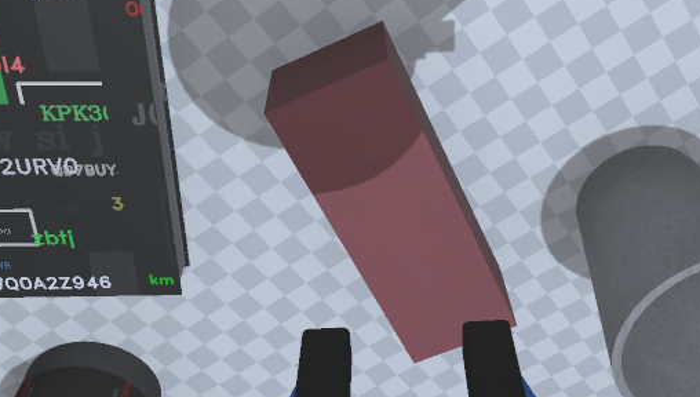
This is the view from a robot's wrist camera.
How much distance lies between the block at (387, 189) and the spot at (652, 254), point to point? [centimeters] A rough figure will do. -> 9
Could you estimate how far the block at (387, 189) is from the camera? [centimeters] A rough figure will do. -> 26
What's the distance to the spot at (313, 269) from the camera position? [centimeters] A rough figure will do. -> 32
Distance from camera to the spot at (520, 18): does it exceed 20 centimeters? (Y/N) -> Y
